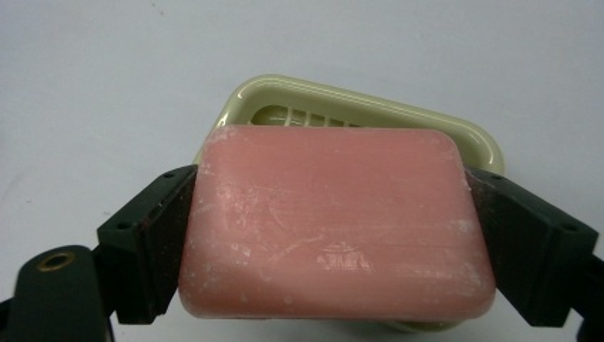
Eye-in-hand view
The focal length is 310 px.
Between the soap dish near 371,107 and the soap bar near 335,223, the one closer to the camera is the soap bar.
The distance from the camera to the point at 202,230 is 7.3 centimeters.
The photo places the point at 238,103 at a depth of 14.8 centimeters.
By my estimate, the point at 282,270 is 6.8 centimeters from the camera.
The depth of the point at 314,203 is 7.6 centimeters.
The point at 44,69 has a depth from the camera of 22.7 centimeters.
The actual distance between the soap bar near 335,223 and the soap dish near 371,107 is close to 7.9 centimeters.
